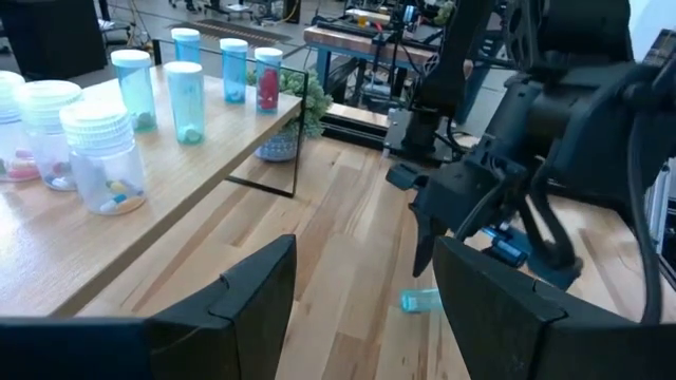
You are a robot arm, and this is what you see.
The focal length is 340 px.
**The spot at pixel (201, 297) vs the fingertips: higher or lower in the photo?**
Lower

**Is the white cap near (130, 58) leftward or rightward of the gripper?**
Left

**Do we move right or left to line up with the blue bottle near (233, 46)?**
Left

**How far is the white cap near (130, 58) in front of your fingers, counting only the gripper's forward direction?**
About 19 cm

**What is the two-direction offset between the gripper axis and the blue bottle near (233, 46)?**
Left: 12 cm, then up: 8 cm

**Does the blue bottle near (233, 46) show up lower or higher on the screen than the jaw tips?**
Higher

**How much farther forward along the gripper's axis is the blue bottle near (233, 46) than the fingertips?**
About 28 cm

